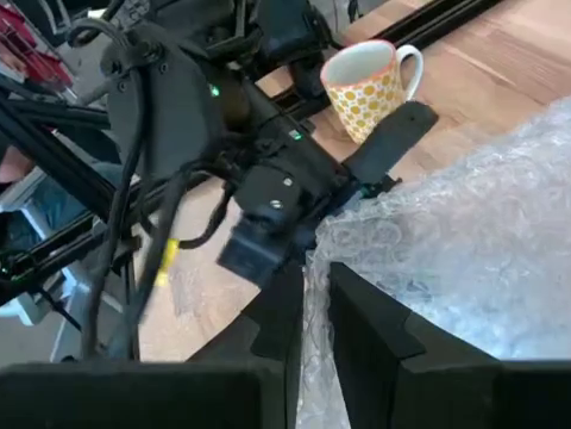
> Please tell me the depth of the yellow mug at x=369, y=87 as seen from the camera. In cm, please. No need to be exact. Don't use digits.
forty centimetres
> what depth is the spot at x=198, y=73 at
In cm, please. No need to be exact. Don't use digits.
nineteen centimetres
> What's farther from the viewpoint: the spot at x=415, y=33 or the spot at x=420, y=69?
the spot at x=415, y=33
